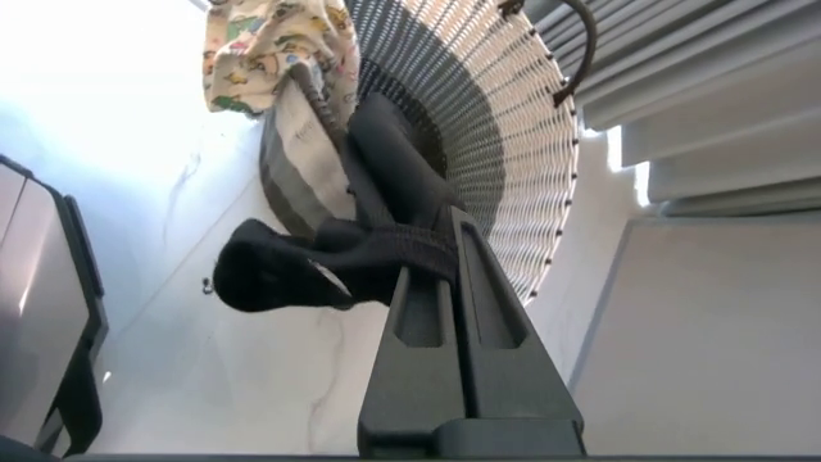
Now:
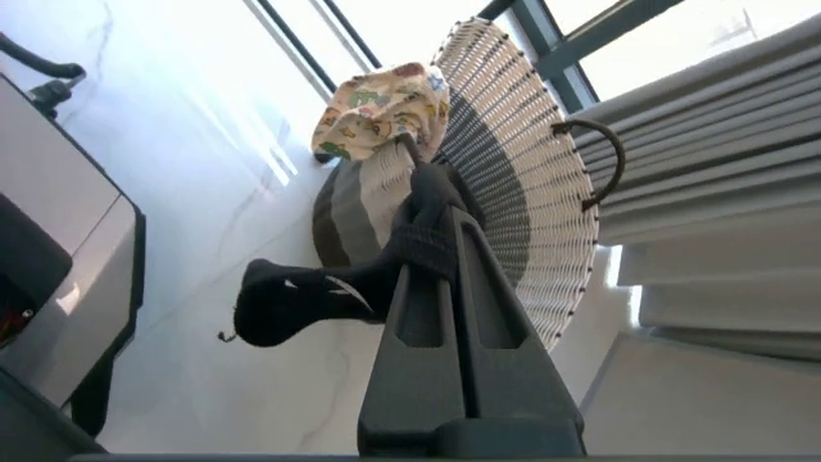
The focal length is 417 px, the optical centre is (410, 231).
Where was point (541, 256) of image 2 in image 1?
[519, 169]
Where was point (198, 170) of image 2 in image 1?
[112, 159]
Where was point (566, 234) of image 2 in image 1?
[541, 138]
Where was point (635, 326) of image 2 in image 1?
[645, 206]
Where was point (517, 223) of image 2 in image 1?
[486, 136]
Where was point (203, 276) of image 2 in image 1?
[157, 273]
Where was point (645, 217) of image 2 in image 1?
[640, 90]
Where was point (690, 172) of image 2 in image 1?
[685, 25]
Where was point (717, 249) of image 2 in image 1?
[726, 108]
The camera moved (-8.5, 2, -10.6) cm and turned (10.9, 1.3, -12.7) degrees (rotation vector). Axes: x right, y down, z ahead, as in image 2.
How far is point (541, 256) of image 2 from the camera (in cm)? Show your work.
In image 1: (519, 169)
Lens distortion: small
Without the rotation = (519, 169) rotated by (-10.9, -1.3, 12.7) degrees = (511, 272)
Disparity in x = 511 - 541 = -30 px
Pixels from centre = 511 - 410 = 101 px
Depth = (focal length × move right - pixels from centre × move ahead) / disparity = (417 × (-8.5) - 101 × (-10.6)) / (-30) = (-3544.5 - (-1070.6)) / (-30) = -2473.9 / (-30) = 82.5 cm
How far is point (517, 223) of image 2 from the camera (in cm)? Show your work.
In image 1: (486, 136)
Lens distortion: small
Without the rotation = (486, 136) rotated by (-10.9, -1.3, 12.7) degrees = (485, 234)
Disparity in x = 485 - 517 = -32 px
Pixels from centre = 485 - 410 = 75 px
Depth = (focal length × move right - pixels from centre × move ahead) / disparity = (417 × (-8.5) - 75 × (-10.6)) / (-32) = (-3544.5 - (-795)) / (-32) = -2749.5 / (-32) = 85.9 cm
